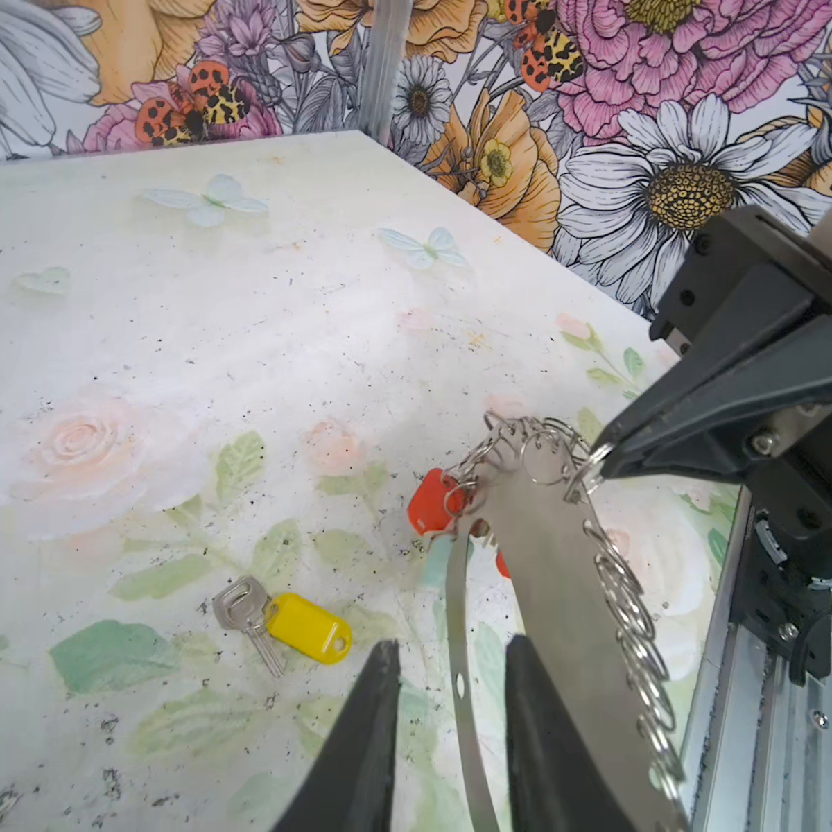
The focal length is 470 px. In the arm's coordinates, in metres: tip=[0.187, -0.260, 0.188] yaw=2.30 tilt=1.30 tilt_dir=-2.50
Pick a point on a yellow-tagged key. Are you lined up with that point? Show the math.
Yellow-tagged key: at (301, 625)
Going straight down, the gripper lands at: (338, 821)
Error right in the picture ≈ -0.032 m
Error up in the picture ≈ 0.073 m
Picture right, in the arm's axes = (cos(yaw), sin(yaw)) = (cos(2.30), sin(2.30)) = (-0.666, 0.746)
Picture up, in the arm's axes = (-sin(yaw), cos(yaw)) = (-0.746, -0.666)
Move = error right × picture right + error up × picture up = -0.032 × (-0.666, 0.746) + 0.073 × (-0.746, -0.666) = (-0.033, -0.072) m
Goal = tip + move = (0.187, -0.260) + (-0.033, -0.072) = (0.154, -0.332) m
Length of the move = √((-0.033)² + (-0.072)²) = 0.079 m
Lined up (within 0.02 m)? 0.079 ≥ 0.02, so no
